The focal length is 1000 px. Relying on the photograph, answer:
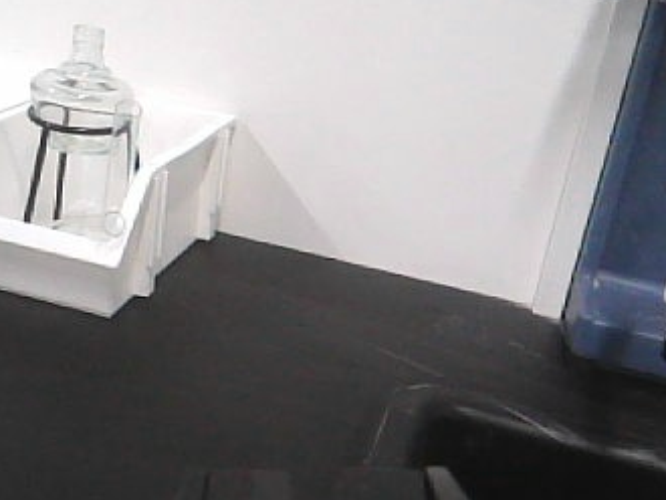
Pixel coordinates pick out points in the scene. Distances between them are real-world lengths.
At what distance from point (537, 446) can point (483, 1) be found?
355mm

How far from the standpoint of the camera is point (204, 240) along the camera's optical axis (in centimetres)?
89.6

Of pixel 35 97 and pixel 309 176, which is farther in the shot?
pixel 309 176

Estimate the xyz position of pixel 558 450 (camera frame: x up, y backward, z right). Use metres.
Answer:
(-0.135, -0.666, 0.150)

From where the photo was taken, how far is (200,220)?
2.900ft

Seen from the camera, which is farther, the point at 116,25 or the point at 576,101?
the point at 116,25

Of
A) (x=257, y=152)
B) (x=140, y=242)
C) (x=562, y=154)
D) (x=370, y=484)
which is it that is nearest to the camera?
(x=370, y=484)

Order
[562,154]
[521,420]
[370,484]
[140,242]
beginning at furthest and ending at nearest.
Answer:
[562,154] > [140,242] > [521,420] > [370,484]

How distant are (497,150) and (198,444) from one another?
373mm

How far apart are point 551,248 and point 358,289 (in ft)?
0.547

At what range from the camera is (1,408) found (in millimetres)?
618

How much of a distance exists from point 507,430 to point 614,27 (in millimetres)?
325

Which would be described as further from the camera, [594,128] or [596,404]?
[594,128]

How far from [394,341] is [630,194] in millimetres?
219

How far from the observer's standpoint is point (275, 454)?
61.1 cm

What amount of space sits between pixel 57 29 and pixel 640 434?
600 millimetres

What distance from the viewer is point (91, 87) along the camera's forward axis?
2.450 ft

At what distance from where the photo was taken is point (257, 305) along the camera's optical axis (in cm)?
79.7

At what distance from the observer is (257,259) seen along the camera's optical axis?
0.877 m

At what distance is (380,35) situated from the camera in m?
0.827

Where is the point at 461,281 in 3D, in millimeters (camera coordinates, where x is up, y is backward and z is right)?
(-28, -880, 113)

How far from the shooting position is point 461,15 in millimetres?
806

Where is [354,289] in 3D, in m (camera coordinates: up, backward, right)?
(-0.034, -0.849, 0.018)
